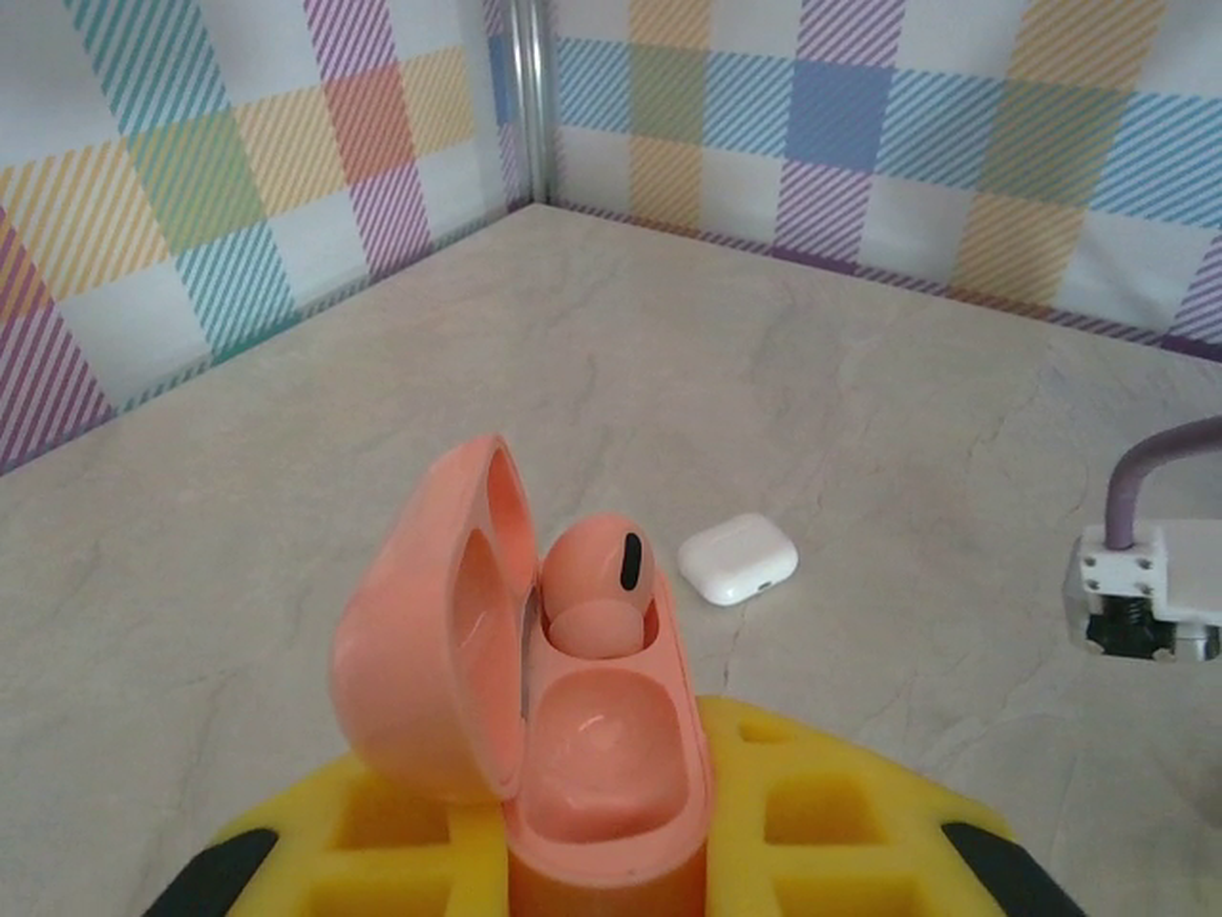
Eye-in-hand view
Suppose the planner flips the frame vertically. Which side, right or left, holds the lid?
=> left
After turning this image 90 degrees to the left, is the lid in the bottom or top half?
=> bottom
